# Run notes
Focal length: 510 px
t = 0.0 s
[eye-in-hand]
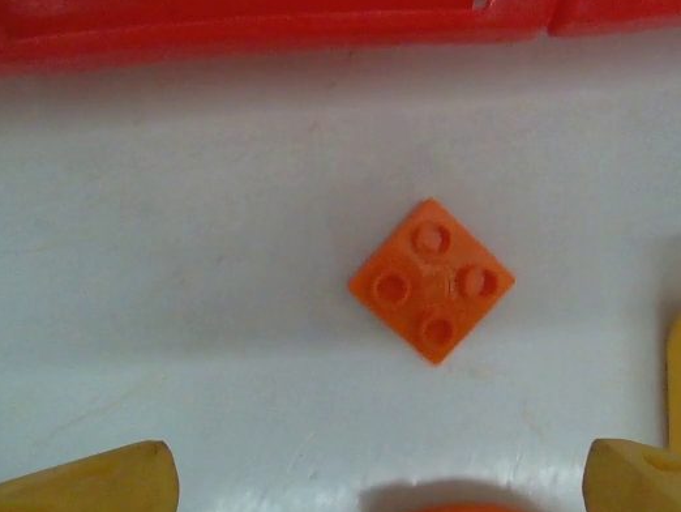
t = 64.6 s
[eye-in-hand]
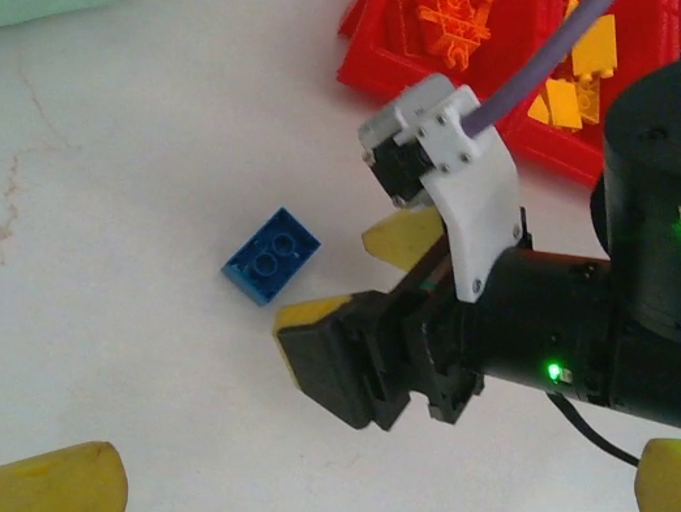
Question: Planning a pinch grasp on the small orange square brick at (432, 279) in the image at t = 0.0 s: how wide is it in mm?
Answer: Approximately 32 mm

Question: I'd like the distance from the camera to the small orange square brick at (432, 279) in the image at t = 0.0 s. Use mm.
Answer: Approximately 129 mm

